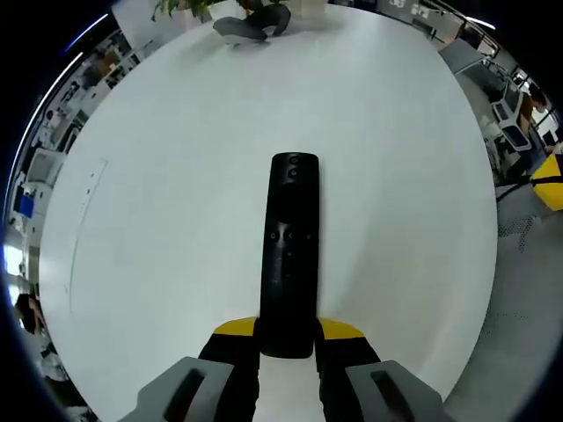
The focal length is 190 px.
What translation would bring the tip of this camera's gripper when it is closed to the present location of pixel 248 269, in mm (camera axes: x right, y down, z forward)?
(-30, -18, 11)

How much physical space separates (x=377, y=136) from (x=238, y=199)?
0.150m

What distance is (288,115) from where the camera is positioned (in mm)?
170

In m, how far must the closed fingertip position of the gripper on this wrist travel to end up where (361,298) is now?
0.056

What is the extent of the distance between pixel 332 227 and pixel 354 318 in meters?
0.073

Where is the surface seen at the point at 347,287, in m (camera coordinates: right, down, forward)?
(0.042, 0.046, 0.130)

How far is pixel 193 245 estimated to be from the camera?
0.142 m

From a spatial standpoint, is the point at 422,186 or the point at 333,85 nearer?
the point at 422,186

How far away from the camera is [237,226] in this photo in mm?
144

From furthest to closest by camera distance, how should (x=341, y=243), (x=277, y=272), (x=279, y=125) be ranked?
(x=279, y=125)
(x=341, y=243)
(x=277, y=272)

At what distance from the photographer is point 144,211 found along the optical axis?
0.152 m

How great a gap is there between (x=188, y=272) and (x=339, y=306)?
12.5cm

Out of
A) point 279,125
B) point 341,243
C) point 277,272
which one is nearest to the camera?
point 277,272

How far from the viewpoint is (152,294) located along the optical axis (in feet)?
0.434

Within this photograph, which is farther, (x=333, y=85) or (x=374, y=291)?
(x=333, y=85)

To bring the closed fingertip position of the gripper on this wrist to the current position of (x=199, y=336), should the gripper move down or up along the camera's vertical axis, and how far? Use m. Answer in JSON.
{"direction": "down", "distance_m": 0.043}

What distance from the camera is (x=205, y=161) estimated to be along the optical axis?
161mm

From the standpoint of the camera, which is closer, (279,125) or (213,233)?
(213,233)

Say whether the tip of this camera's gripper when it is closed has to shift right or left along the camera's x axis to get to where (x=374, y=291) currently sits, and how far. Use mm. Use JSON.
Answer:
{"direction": "right", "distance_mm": 67}

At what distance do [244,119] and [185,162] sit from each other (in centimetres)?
7.8

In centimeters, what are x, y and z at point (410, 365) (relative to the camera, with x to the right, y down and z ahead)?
(10.9, 12.7, 10.7)

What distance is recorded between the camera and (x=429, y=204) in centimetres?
14.2

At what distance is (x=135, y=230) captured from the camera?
148 millimetres

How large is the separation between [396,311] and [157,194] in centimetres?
24.9

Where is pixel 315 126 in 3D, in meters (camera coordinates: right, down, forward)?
(0.024, -0.099, 0.165)

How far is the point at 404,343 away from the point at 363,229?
108 millimetres

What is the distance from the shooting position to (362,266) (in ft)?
0.435
